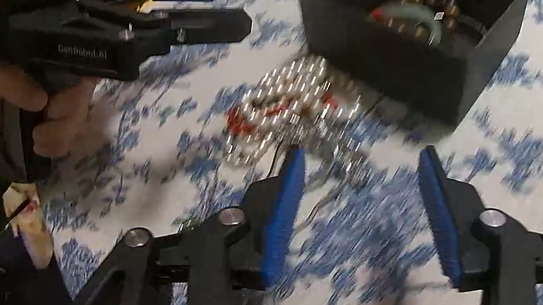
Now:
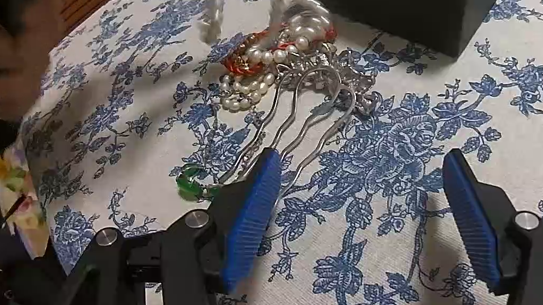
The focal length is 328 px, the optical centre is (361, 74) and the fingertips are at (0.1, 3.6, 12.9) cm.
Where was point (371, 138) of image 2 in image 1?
[361, 210]
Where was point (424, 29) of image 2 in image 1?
[424, 97]
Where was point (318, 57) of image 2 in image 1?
[318, 121]
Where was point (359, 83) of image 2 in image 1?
[355, 152]
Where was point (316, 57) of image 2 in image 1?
[316, 121]
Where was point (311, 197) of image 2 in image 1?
[301, 263]
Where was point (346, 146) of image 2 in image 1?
[337, 216]
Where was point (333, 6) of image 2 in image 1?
[336, 60]
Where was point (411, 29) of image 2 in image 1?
[411, 97]
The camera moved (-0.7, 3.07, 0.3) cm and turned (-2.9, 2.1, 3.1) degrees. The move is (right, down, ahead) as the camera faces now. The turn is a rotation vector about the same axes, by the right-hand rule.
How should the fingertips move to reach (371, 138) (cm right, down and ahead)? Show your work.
In image 1: (361, 210)
Lens distortion: too large to triangulate
Depth ≈ 15.8 cm
Right of the camera = (x − centre x) × depth ÷ focal length = (371 − 361) × 15.8 ÷ 328 = 0.5 cm
Down from the camera = (y − centre y) × depth ÷ focal length = (138 − 74) × 15.8 ÷ 328 = 3.1 cm
From the fingertips = (right, down, depth) − fingertips = (0.5, 3.1, 15.8) − (0.1, 3.6, 12.9) = (0.4, -0.5, 2.9) cm
Between the fingers? no
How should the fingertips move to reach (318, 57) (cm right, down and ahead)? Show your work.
In image 1: (318, 121)
Lens distortion: small
Corrected for the turn = (318, 121) rotated by (2.9, -2.1, -3.1) degrees = (308, 107)
Parallax in y = 107 − 57 = 50 px
Pixels from centre = 107 − 74 = 33 px
Depth = (focal length × move down − pixels from centre × move ahead) ÷ parallax = (328 × 3.07 − 33 × 0.3) ÷ 50 = (1006.96 − 9.9) ÷ 50 = 997.06 ÷ 50 = 19.9 cm
Right of the camera = (x − centre x) × depth ÷ focal length = (318 − 361) × 19.9 ÷ 328 = -2.6 cm
Down from the camera = (y − centre y) × depth ÷ focal length = (57 − 74) × 19.9 ÷ 328 = -1.0 cm
From the fingertips = (right, down, depth) − fingertips = (-2.6, -1.0, 19.9) − (0.1, 3.6, 12.9) = (-2.7, -4.6, 7.0) cm
Between the fingers? no
